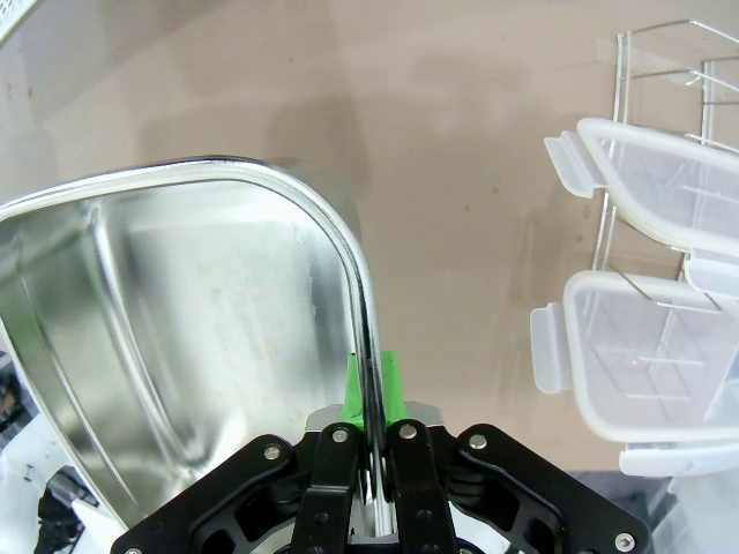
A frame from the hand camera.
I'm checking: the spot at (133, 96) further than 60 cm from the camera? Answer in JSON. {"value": false}
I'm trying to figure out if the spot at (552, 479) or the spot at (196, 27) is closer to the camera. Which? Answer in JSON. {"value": "spot at (552, 479)"}
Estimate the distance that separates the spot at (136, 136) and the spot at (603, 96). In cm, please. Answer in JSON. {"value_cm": 41.6}
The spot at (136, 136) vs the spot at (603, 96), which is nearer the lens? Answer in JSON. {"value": "spot at (603, 96)"}
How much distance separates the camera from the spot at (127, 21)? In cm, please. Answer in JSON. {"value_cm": 30.2}
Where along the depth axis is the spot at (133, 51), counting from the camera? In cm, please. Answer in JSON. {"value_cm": 31.4}
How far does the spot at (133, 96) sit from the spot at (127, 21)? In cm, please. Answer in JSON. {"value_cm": 8.1}
